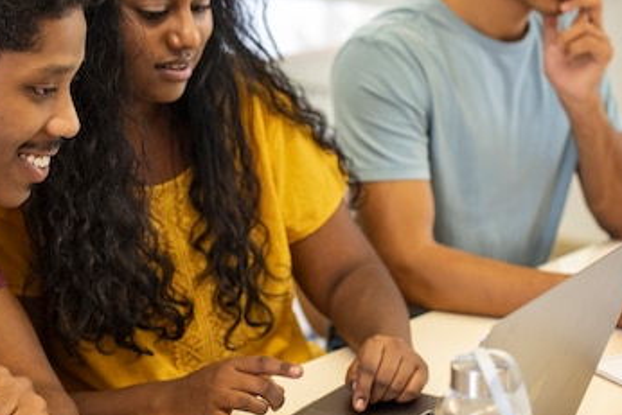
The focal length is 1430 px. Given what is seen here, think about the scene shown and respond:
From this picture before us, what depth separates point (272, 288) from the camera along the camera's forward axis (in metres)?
1.75

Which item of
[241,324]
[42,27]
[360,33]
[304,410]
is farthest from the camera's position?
[360,33]

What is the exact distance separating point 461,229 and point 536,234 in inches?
6.0

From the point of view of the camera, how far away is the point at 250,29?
181 centimetres

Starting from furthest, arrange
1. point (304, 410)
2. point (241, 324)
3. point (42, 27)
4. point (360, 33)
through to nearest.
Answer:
point (360, 33)
point (241, 324)
point (304, 410)
point (42, 27)

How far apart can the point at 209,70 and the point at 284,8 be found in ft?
6.81

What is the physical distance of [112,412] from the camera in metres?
1.49

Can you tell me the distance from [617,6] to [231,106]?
2.16 m

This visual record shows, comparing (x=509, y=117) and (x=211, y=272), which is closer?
(x=211, y=272)

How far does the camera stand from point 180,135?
5.69 feet

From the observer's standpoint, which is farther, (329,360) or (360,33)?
(360,33)

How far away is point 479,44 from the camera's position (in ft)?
6.90

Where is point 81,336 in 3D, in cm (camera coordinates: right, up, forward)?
(-26, -15, 163)

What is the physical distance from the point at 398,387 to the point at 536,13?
3.04ft

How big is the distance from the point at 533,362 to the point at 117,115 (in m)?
0.67

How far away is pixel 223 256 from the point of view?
5.55 ft

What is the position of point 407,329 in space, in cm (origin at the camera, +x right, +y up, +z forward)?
(11, -14, 165)

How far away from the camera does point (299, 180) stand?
178 centimetres

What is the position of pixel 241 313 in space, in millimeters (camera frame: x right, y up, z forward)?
(-83, -128, 1719)

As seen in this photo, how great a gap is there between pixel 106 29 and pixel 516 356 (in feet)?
2.34

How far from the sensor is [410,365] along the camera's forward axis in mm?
1485

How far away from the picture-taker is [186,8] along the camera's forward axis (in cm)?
160

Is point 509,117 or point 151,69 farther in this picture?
point 509,117
